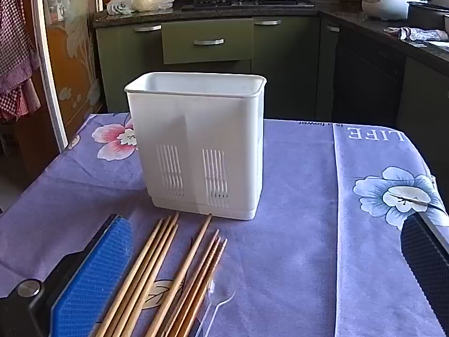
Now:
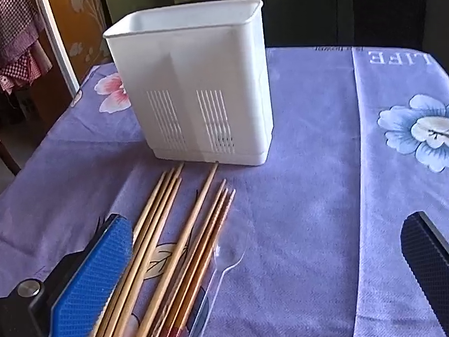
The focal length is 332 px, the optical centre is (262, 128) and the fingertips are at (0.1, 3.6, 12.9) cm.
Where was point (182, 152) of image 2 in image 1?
[179, 203]
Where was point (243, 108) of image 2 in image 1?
[241, 170]
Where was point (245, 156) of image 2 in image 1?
[236, 211]
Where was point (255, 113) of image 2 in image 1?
[251, 175]
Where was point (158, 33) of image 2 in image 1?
[174, 95]
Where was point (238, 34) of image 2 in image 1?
[246, 106]
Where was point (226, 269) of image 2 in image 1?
[219, 305]
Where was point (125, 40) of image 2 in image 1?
[145, 97]
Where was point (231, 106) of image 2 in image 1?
[230, 167]
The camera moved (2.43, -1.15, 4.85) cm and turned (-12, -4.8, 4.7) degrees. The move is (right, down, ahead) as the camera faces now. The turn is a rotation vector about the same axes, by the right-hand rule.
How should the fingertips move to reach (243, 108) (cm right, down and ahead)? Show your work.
In image 1: (241, 170)
Lens distortion: small
With the camera's turn undone = (241, 170) rotated by (12, 4.8, -4.7) degrees = (270, 101)
Disparity in x = 270 − 243 = 27 px
Pixels from centre = 270 − 262 = 8 px
Depth = (focal length × move right − pixels from centre × move ahead) ÷ disparity = (332 × 2.43 − 8 × 4.85) ÷ 27 = (806.76 − 38.8) ÷ 27 = 767.96 ÷ 27 = 28.4 cm
Right of the camera = (x − centre x) × depth ÷ focal length = (243 − 262) × 28.4 ÷ 332 = -1.6 cm
Down from the camera = (y − centre y) × depth ÷ focal length = (108 − 128) × 28.4 ÷ 332 = -1.7 cm
Offset = (right, down, depth) − fingertips = (-1.6, -1.7, 28.4) − (0.1, 3.6, 12.9) = (-1.7, -5.3, 15.5) cm
Would closing now pinch that exact spot? no
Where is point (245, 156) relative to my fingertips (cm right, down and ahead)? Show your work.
In image 1: (236, 211)
Lens distortion: small
With the camera's turn undone = (236, 211) rotated by (12, 4.8, -4.7) degrees = (268, 140)
Disparity in x = 268 − 245 = 23 px
Pixels from centre = 268 − 262 = 6 px
Depth = (focal length × move right − pixels from centre × move ahead) ÷ disparity = (332 × 2.43 − 6 × 4.85) ÷ 23 = (806.76 − 29.1) ÷ 23 = 777.66 ÷ 23 = 33.8 cm
Right of the camera = (x − centre x) × depth ÷ focal length = (245 − 262) × 33.8 ÷ 332 = -1.7 cm
Down from the camera = (y − centre y) × depth ÷ focal length = (156 − 128) × 33.8 ÷ 332 = 2.9 cm
Offset = (right, down, depth) − fingertips = (-1.7, 2.9, 33.8) − (0.1, 3.6, 12.9) = (-1.8, -0.7, 20.9) cm
Would closing now pinch that exact spot? no
